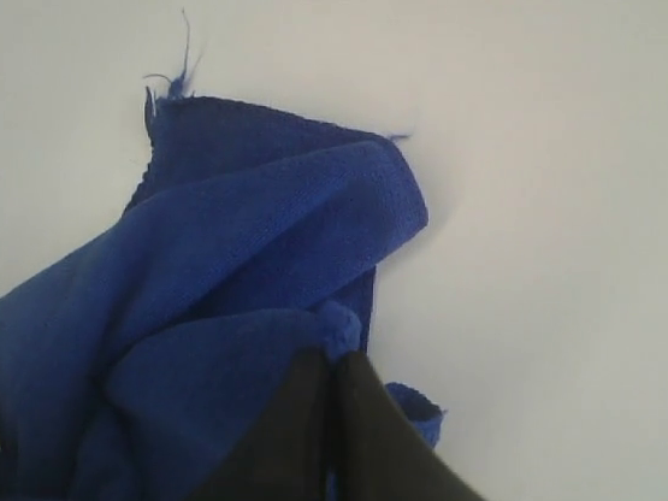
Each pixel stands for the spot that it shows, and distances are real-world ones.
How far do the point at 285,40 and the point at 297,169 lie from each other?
0.073 m

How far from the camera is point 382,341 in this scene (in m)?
0.236

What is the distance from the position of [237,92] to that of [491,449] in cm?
17.7

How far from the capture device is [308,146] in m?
0.233

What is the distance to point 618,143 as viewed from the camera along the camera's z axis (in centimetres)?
23.1

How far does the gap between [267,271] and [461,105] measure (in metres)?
0.104

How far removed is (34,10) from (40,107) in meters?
0.047

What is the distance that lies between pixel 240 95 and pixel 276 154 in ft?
0.132

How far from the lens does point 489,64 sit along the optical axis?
0.791 ft

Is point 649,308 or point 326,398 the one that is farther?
point 649,308

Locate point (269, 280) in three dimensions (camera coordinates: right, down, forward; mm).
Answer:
(-24, 11, 218)

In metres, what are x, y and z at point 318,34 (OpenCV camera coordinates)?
(-0.007, -0.092, 0.253)

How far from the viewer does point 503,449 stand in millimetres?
226

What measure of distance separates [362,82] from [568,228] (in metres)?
0.101

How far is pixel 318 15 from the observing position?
253 mm

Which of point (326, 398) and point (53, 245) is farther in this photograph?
point (53, 245)

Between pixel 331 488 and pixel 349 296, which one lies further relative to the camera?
pixel 349 296

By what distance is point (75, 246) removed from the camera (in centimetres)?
25.9

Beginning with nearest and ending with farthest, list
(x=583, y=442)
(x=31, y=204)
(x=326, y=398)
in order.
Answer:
(x=326, y=398) < (x=583, y=442) < (x=31, y=204)

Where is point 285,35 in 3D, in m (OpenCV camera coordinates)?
(-0.021, -0.093, 0.255)

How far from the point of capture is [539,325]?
0.749 feet

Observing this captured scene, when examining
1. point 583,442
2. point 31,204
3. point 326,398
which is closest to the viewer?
point 326,398

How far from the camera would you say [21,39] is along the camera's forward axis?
0.273 m
